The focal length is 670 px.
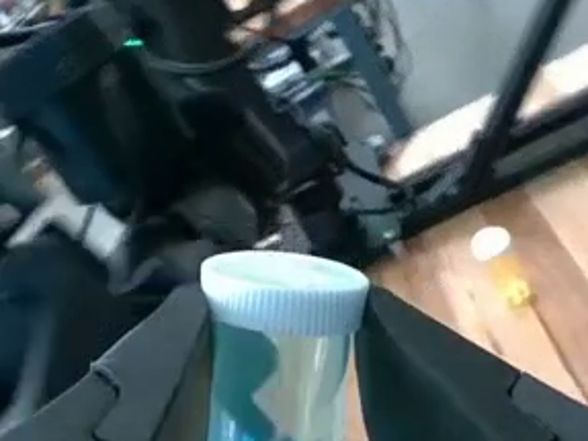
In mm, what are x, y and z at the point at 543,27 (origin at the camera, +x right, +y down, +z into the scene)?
(198, -154, 544)

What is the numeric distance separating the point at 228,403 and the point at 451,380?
3.6 cm

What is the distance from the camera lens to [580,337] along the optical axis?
470 millimetres

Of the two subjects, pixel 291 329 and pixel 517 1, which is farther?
pixel 517 1

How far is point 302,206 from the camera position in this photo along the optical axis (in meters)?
0.64

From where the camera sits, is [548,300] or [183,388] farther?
[548,300]

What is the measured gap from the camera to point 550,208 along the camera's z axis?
0.58 m

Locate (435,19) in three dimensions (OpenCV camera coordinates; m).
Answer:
(0.614, -0.886, 2.963)

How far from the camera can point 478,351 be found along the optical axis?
0.274 ft

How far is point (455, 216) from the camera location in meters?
0.63

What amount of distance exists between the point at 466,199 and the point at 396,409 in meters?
0.56

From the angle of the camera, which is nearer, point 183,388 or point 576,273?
point 183,388

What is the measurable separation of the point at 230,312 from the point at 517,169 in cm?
56.2

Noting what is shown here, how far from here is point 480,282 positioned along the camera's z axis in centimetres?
55.7

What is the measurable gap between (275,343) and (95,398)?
34mm

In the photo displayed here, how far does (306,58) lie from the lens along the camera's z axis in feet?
8.95

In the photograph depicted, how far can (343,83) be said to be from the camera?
8.265ft
